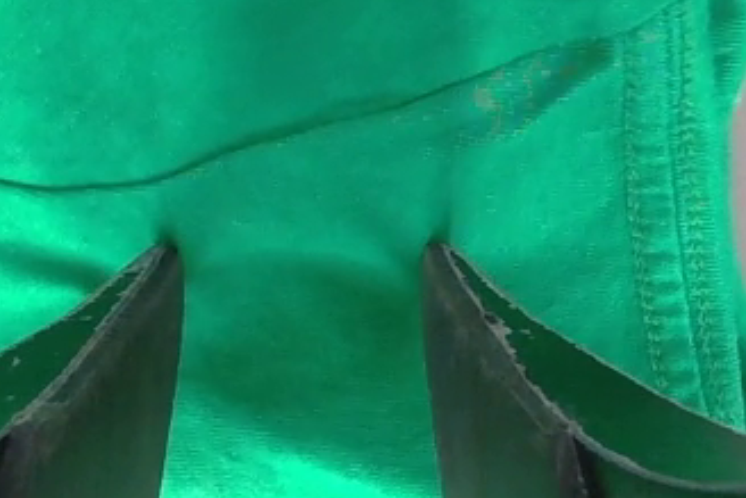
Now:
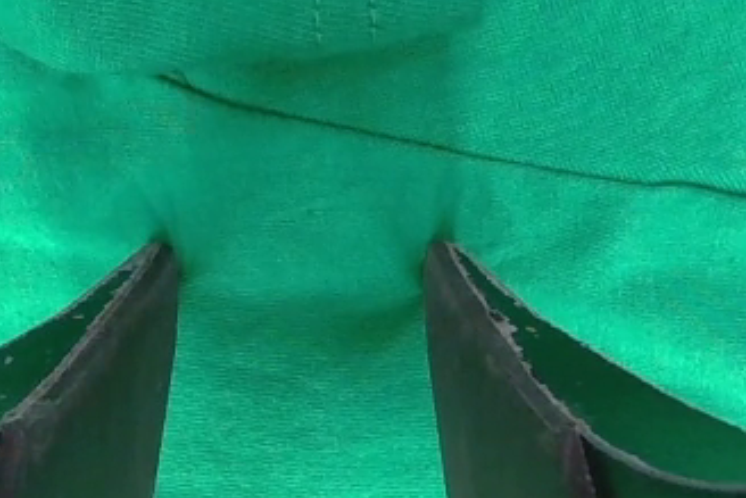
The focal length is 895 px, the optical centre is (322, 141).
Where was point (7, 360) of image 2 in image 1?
on the gripper
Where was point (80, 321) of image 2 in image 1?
on the gripper
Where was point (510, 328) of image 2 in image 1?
on the gripper
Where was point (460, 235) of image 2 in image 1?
moved
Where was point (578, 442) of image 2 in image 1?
on the gripper
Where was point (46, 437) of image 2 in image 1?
on the gripper
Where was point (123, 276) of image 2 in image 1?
on the gripper
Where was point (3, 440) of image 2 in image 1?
on the gripper
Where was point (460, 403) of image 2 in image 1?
on the gripper
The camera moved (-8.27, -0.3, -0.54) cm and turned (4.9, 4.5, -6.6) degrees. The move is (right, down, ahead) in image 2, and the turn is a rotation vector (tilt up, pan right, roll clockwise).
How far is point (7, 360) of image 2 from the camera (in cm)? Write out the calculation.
Same point in image 1: it moves with the camera, so can't triangulate
Estimated depth ≈ 9.4 cm
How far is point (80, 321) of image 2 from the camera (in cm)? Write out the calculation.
Same point in image 1: it moves with the camera, so can't triangulate
Estimated depth ≈ 10.6 cm
